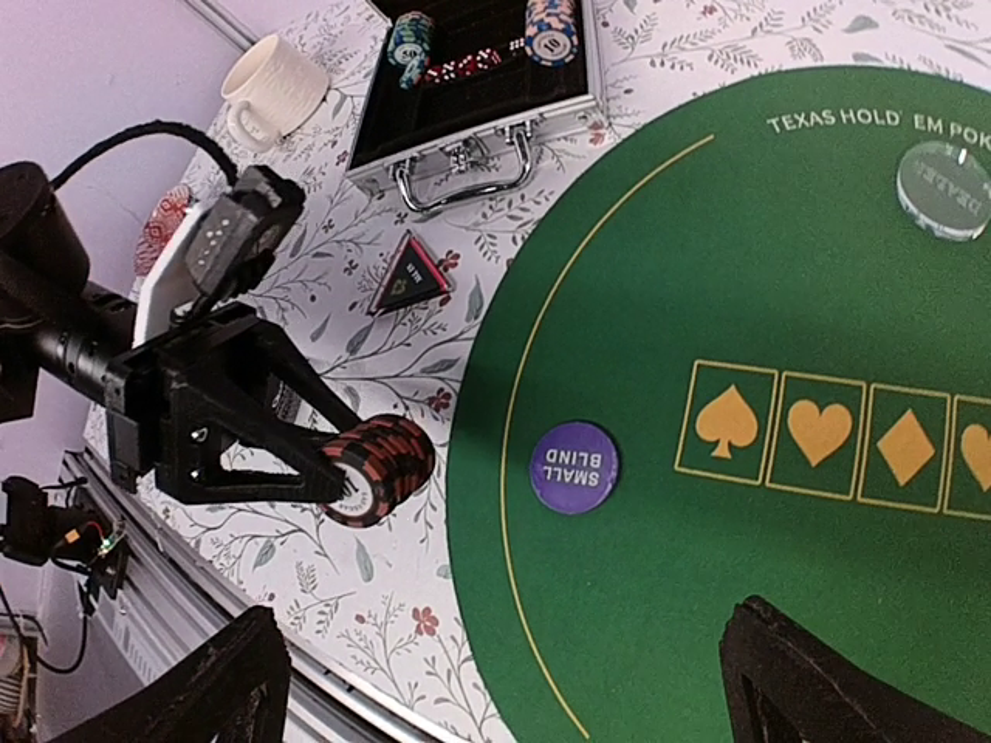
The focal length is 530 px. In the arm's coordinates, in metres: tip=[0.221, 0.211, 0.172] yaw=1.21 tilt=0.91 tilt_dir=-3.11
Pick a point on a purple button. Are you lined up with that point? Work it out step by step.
Purple button: pixel (576, 460)
Going straight down, the gripper lands at: (656, 587)
Offset right in the picture ≈ -0.035 m
Offset up in the picture ≈ 0.066 m
Picture right, in the arm's axes = (cos(yaw), sin(yaw)) = (cos(1.21), sin(1.21)) = (0.353, 0.936)
Picture up, in the arm's axes = (-sin(yaw), cos(yaw)) = (-0.936, 0.353)
Move = offset right * picture right + offset up * picture up = -0.035 * (0.353, 0.936) + 0.066 * (-0.936, 0.353) = (-0.074, -0.009) m
New position = tip + move = (0.221, 0.211) + (-0.074, -0.009) = (0.147, 0.202) m
Length of the move = sqrt((-0.074)^2 + (-0.009)^2) = 0.075 m
Lined up (within 0.02 m)? 0.075 >= 0.02, so no
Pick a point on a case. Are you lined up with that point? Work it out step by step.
Case: pixel (421, 135)
Going straight down, the gripper lands at: (656, 587)
Offset right in the picture ≈ -0.113 m
Offset up in the picture ≈ 0.295 m
Picture right, in the arm's axes = (cos(yaw), sin(yaw)) = (cos(1.21), sin(1.21)) = (0.353, 0.936)
Picture up, in the arm's axes = (-sin(yaw), cos(yaw)) = (-0.936, 0.353)
Move = offset right * picture right + offset up * picture up = -0.113 * (0.353, 0.936) + 0.295 * (-0.936, 0.353) = (-0.316, -0.002) m
New position = tip + move = (0.221, 0.211) + (-0.316, -0.002) = (-0.095, 0.209) m
Length of the move = sqrt((-0.316)^2 + (-0.002)^2) = 0.316 m
Lined up (within 0.02 m)? 0.316 >= 0.02, so no
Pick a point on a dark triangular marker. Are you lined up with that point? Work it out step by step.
Dark triangular marker: pixel (414, 279)
Going straight down, the gripper lands at: (656, 587)
Offset right in the picture ≈ -0.137 m
Offset up in the picture ≈ 0.199 m
Picture right, in the arm's axes = (cos(yaw), sin(yaw)) = (cos(1.21), sin(1.21)) = (0.353, 0.936)
Picture up, in the arm's axes = (-sin(yaw), cos(yaw)) = (-0.936, 0.353)
Move = offset right * picture right + offset up * picture up = -0.137 * (0.353, 0.936) + 0.199 * (-0.936, 0.353) = (-0.235, -0.058) m
New position = tip + move = (0.221, 0.211) + (-0.235, -0.058) = (-0.014, 0.153) m
Length of the move = sqrt((-0.235)^2 + (-0.058)^2) = 0.242 m
Lined up (within 0.02 m)? 0.242 >= 0.02, so no
